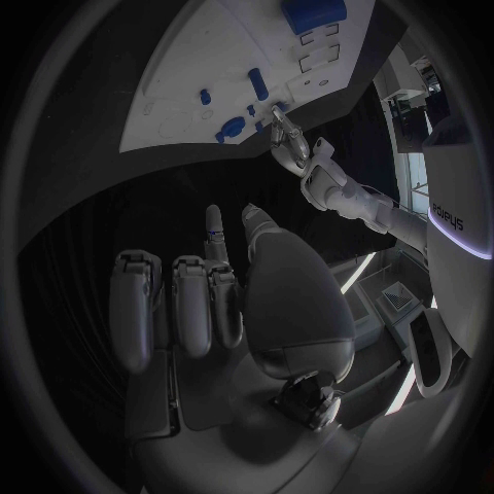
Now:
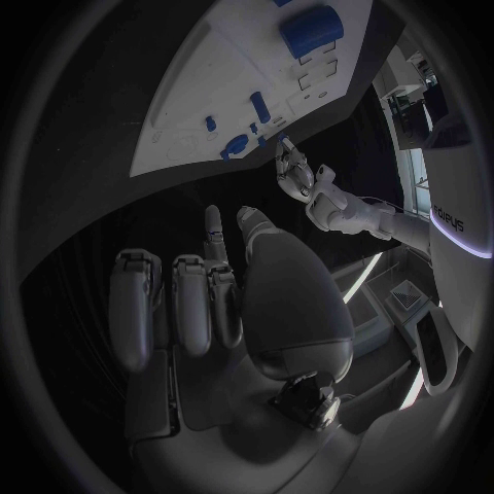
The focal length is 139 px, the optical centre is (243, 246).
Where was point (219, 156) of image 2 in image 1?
[214, 139]
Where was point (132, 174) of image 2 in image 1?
[122, 149]
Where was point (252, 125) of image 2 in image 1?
[250, 107]
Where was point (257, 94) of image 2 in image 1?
[256, 70]
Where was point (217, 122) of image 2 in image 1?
[212, 97]
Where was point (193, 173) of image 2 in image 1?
[187, 155]
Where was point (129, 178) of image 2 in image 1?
[119, 154]
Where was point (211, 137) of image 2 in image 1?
[206, 115]
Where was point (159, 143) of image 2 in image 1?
[150, 116]
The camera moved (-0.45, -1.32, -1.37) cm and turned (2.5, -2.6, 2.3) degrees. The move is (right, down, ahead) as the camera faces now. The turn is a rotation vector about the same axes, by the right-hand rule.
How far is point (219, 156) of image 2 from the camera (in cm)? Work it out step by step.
Same point in image 1: (214, 139)
Lens distortion: too large to triangulate
Depth by eye ≈ 35.3 cm
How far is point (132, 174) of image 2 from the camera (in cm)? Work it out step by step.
Same point in image 1: (122, 149)
Lens distortion: too large to triangulate
Depth by eye ≈ 18.0 cm
